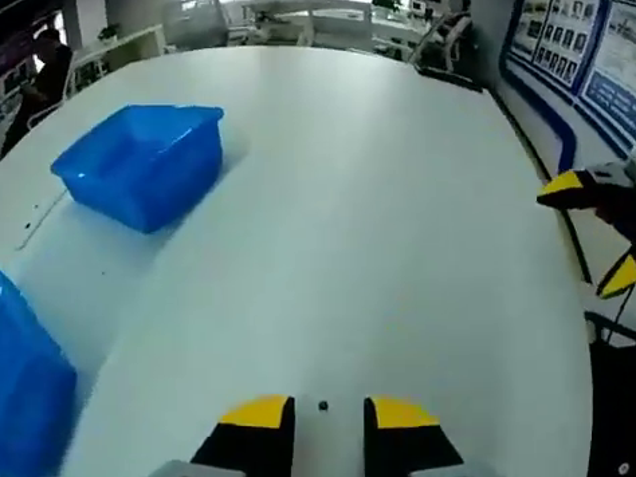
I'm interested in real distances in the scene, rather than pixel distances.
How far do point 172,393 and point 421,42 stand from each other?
1395 mm

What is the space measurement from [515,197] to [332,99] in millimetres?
275

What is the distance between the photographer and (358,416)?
12.7cm

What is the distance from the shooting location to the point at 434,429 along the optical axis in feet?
0.24

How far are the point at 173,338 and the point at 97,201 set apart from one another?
156 mm

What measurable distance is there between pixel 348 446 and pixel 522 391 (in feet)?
0.41

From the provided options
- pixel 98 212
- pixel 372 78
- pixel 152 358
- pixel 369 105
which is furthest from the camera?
pixel 372 78

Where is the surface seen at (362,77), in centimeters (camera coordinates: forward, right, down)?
(46.6, 8.2, -30.7)

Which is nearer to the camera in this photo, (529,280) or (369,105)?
(529,280)

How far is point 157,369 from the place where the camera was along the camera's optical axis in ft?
0.44

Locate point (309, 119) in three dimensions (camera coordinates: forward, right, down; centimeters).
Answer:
(32.4, -1.1, -14.6)

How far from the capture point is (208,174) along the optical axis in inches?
9.41

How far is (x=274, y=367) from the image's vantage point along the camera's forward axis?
0.467 ft

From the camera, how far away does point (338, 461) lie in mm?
110

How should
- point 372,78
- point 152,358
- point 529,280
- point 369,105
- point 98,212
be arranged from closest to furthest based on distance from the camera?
point 152,358 → point 529,280 → point 98,212 → point 369,105 → point 372,78

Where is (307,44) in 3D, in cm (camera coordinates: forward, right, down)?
(162.6, -7.2, -135.6)

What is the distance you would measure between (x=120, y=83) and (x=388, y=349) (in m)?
0.82

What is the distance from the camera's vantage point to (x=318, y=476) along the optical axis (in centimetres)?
10.4

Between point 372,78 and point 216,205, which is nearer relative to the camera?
point 216,205

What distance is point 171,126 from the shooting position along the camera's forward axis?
252 mm

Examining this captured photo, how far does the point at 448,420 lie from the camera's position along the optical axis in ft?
0.41

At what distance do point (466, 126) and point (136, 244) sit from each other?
17.56 inches

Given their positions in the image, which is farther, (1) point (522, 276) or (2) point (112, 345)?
(1) point (522, 276)
